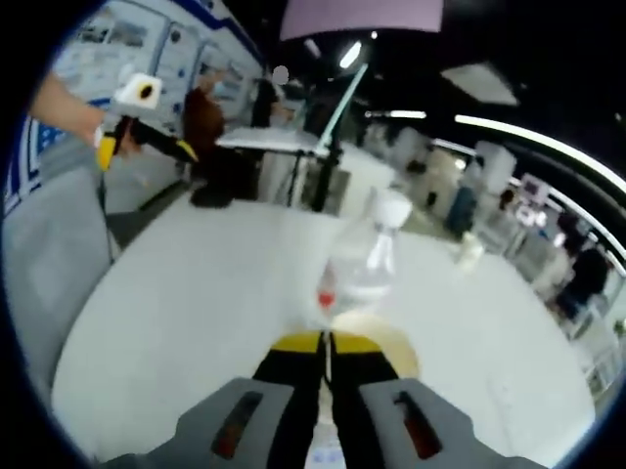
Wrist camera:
Query: Next: the surface at (185, 236) or the surface at (290, 302), which is closer to the camera?
Result: The surface at (290, 302)
Query: Measure how far the surface at (284, 292) and the surface at (290, 302) are from each other.
Result: ~1.8 cm
Query: Say the depth of the surface at (296, 168).
Result: ~142.0 cm
Query: How far off is the surface at (374, 183) from the surface at (185, 236)?
Result: ~174.8 cm
Query: Any idea how far the surface at (296, 168) is from the surface at (418, 354)?
Result: ~140.0 cm
Query: Find the distance between the surface at (374, 183) and the camera.
Result: ~181.5 cm
Query: Tell me how far into the scene the surface at (284, 292) sits, measured from the camera.
Result: ~26.7 cm
Query: What distance is the surface at (418, 354) from the camera at?
Result: ~22.1 cm
